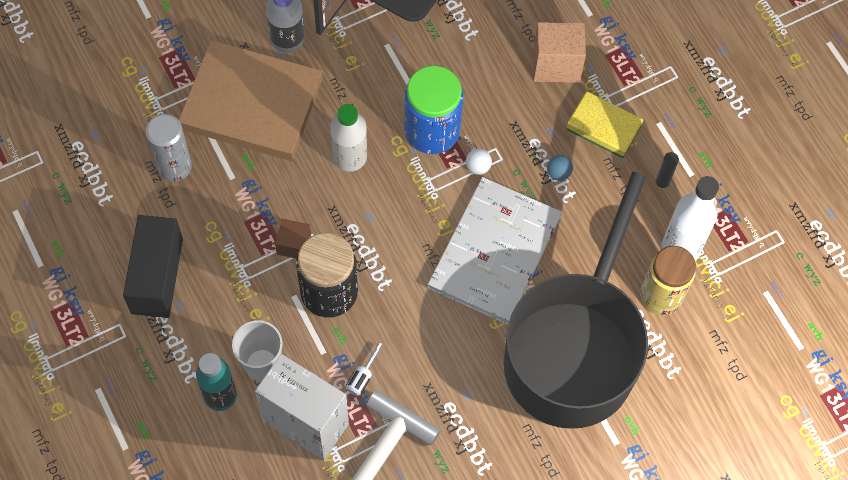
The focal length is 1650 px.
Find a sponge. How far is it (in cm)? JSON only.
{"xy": [604, 124], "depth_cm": 254.9}
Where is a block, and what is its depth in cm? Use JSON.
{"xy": [153, 266], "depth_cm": 238.5}
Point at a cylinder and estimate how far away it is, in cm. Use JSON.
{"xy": [667, 169], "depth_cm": 247.6}
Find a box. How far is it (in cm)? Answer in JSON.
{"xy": [302, 406], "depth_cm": 224.0}
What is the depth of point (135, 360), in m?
2.417
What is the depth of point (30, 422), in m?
2.379
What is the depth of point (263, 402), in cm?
227.5
